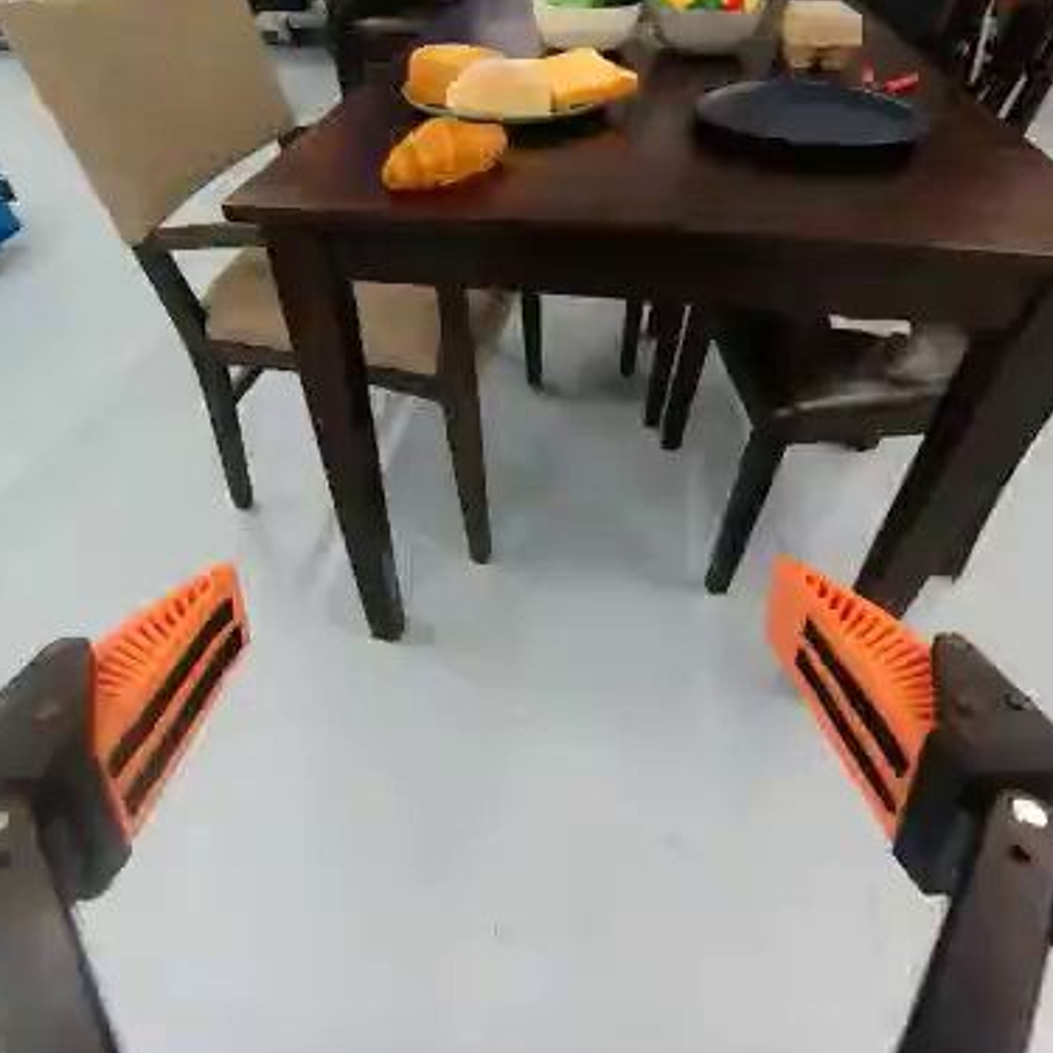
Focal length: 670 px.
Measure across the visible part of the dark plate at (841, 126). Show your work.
Actual size ≈ 23.4 cm
Opposite edges: (697, 106), (920, 137)
Size in the image = √((920 − 697)² + (137 − 106)²) = 225 px
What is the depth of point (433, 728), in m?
0.953
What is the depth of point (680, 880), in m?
0.808
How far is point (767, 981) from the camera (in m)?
0.732
